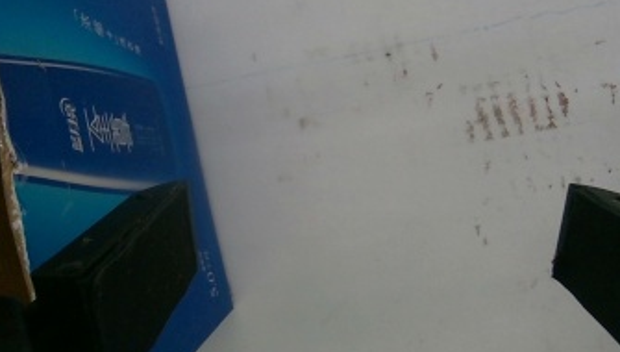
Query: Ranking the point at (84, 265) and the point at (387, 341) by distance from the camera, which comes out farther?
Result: point at (387, 341)
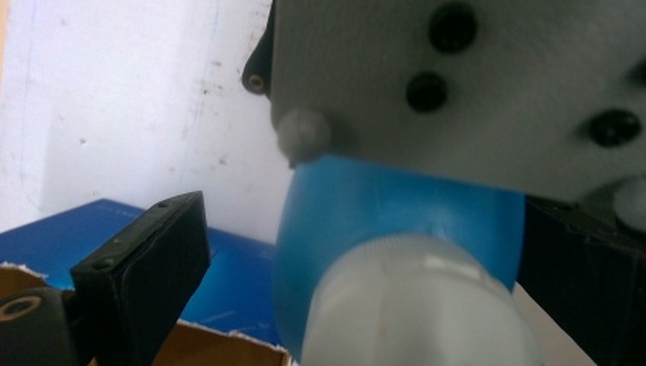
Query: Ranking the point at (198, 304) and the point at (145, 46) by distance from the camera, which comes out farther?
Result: point at (145, 46)
